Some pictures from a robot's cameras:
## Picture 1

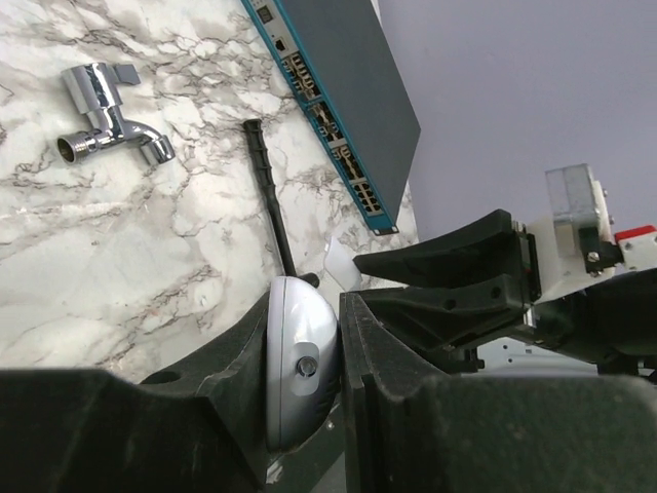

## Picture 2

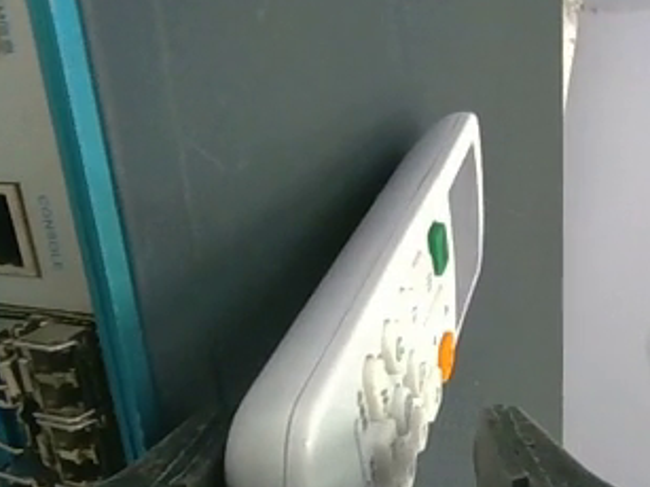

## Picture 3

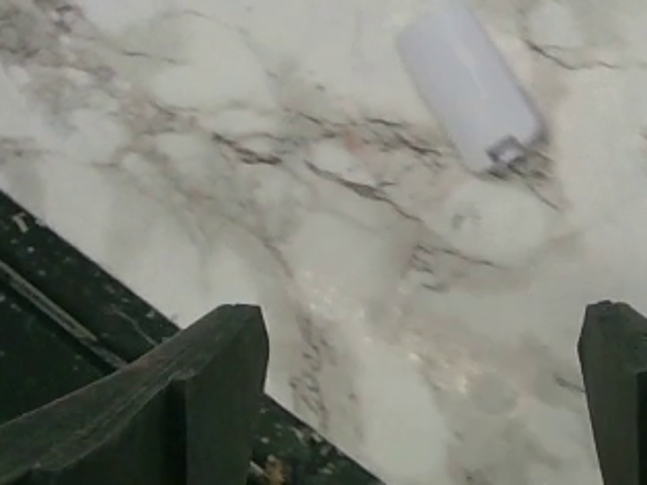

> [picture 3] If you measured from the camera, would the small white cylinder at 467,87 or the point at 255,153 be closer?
The small white cylinder at 467,87
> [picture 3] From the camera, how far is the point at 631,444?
4.4 in
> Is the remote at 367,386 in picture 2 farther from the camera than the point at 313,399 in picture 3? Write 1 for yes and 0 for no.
0
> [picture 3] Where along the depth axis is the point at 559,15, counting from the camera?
9.7 in
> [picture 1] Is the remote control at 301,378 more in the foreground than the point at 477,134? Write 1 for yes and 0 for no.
1
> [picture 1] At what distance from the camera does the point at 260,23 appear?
18.4 in
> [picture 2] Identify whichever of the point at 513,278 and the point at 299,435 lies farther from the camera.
The point at 513,278
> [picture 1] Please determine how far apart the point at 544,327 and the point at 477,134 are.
23.8 in
